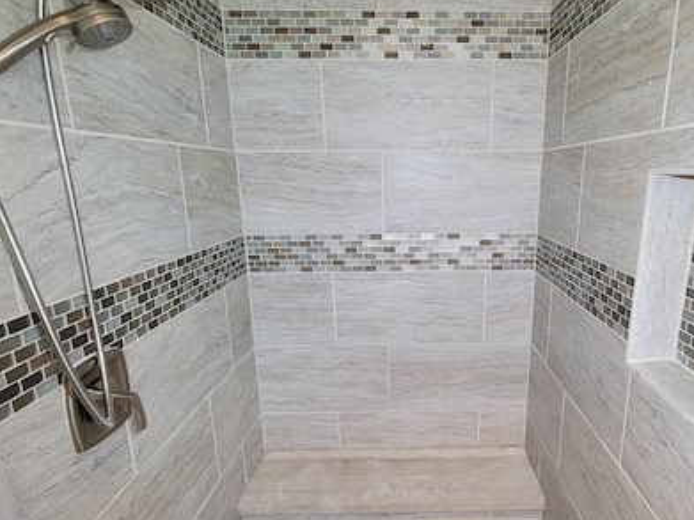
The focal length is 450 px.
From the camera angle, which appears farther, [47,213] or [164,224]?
[164,224]

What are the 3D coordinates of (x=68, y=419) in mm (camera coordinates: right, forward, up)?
(-471, 861, -286)

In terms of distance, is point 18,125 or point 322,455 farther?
point 322,455

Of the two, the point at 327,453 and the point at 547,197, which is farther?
the point at 327,453

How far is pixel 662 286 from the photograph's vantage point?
0.86 m

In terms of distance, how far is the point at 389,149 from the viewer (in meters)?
1.57

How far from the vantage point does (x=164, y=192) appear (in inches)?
47.9

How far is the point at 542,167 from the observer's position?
4.91 ft

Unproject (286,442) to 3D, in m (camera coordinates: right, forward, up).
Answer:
(-0.22, 1.82, -0.74)

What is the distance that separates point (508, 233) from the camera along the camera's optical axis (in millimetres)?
1559

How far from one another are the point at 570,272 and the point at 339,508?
1113mm

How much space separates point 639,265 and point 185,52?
4.20 feet

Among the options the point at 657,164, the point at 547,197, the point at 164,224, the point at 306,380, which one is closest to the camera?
the point at 657,164

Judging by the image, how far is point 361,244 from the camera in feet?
5.38

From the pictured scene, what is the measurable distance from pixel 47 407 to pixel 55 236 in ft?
0.94

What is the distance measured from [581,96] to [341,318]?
1071 millimetres

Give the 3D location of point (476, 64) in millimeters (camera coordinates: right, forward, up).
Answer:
(445, 1494, 639)

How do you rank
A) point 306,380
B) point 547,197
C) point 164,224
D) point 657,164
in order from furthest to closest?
point 306,380, point 547,197, point 164,224, point 657,164

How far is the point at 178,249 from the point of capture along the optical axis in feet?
4.15

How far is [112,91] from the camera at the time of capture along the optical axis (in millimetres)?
1053

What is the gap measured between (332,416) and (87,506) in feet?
3.23

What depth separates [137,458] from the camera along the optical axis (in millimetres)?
1044

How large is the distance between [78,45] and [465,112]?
106cm
